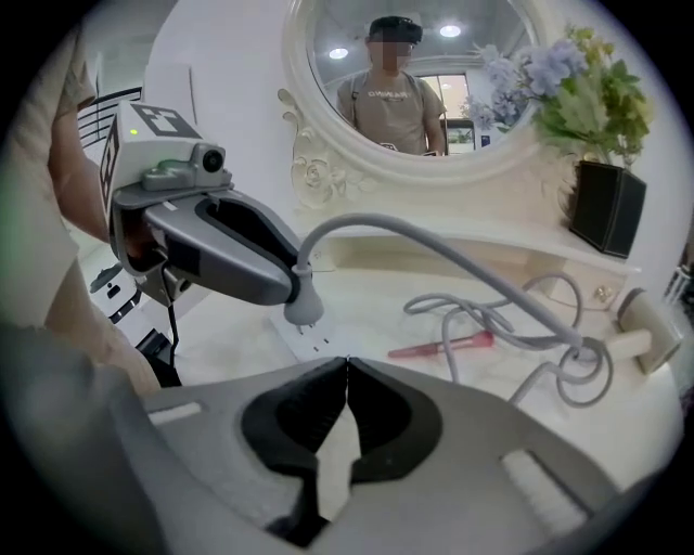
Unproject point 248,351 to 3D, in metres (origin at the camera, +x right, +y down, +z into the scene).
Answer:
(-0.143, 0.110, 0.204)

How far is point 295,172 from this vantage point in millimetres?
366

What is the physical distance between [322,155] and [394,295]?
33.0 cm

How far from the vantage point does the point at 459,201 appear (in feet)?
0.813

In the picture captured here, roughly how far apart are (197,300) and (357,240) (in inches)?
17.92

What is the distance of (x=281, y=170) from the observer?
1.395ft

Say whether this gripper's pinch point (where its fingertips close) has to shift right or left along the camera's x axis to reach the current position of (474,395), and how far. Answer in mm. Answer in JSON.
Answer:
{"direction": "right", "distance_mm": 57}

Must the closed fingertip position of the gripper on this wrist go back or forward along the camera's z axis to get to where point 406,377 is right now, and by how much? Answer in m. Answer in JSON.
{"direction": "back", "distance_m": 0.030}

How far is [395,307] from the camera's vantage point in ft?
0.762

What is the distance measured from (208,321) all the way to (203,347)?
0.246 ft

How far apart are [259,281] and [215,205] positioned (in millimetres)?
88

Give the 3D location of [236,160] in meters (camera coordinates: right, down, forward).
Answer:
(-0.428, -0.443, 0.485)

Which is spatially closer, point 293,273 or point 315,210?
point 293,273

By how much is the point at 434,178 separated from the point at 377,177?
0.353 ft

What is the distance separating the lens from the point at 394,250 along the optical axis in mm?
368

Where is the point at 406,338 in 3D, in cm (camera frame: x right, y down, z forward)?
(7.0, 7.6, 18.4)

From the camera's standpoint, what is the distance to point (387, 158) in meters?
0.263

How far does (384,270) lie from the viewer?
0.318 m

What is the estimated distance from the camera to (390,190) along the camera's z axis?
0.982ft

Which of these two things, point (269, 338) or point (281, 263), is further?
point (269, 338)

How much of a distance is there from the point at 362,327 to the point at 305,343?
0.250 ft

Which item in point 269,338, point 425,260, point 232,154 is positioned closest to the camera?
point 269,338

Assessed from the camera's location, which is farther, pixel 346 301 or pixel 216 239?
pixel 346 301

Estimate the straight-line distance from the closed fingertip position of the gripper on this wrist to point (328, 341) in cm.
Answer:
7.9

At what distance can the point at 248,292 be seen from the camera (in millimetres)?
80

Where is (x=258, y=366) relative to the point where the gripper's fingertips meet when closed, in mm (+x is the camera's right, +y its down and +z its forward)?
(-108, 65, 75)

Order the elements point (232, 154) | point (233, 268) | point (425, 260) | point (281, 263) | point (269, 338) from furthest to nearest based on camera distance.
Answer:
1. point (232, 154)
2. point (425, 260)
3. point (269, 338)
4. point (281, 263)
5. point (233, 268)
